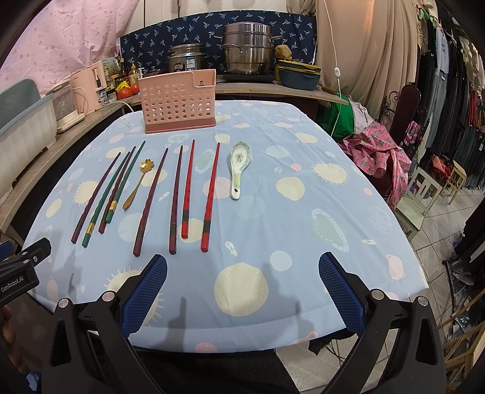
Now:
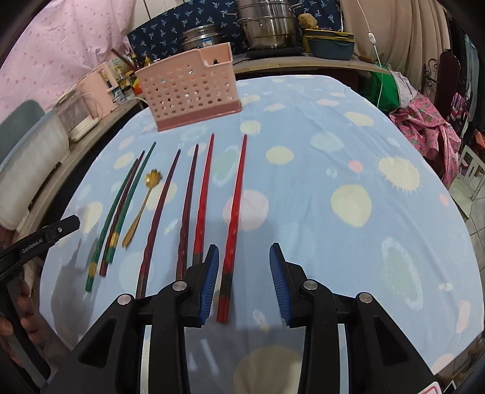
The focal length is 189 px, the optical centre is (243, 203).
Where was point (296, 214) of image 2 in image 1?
[252, 191]
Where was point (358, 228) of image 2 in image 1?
[294, 201]
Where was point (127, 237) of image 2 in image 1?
[126, 203]
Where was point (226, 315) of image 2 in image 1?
[207, 244]
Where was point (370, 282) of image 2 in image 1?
[303, 231]
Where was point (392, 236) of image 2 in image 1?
[319, 207]
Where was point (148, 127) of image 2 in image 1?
[135, 129]
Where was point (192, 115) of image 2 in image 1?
[176, 124]
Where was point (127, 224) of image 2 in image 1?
[126, 195]
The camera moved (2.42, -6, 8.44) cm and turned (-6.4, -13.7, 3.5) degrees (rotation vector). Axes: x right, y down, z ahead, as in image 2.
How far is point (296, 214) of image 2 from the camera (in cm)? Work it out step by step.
In image 1: (252, 191)
Lens distortion: small
With the camera's turn undone = (252, 191) rotated by (6.4, 13.7, -3.5) degrees = (298, 167)
Parallax in y = 167 - 214 = -47 px
Pixels from centre = 167 - 203 = -36 px
Depth = (focal length * move down - pixels from centre * move ahead) / parallax = (189 * (-6) - (-36) * 8.44) / (-47) = (-1134 - (-303.84)) / (-47) = -830.16 / (-47) = 17.7 cm
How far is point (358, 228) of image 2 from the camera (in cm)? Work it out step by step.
In image 1: (294, 201)
Lens distortion: too large to triangulate
Depth ≈ 14.6 cm
